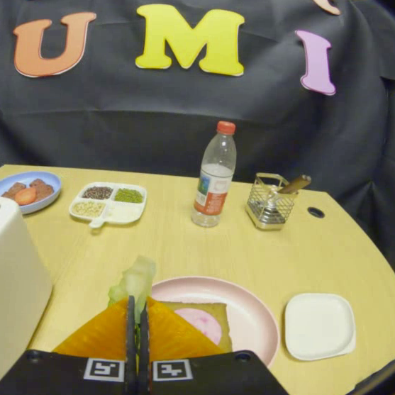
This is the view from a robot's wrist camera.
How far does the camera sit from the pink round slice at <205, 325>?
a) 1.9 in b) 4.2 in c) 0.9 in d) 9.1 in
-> d) 9.1 in
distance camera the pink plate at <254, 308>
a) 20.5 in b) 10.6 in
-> b) 10.6 in
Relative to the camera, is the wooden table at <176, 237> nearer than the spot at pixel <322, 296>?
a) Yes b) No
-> b) No
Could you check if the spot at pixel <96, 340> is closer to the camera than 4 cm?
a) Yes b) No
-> b) No
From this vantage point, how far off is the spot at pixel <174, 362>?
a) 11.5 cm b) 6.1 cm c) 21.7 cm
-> b) 6.1 cm
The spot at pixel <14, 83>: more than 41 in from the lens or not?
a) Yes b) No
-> b) No
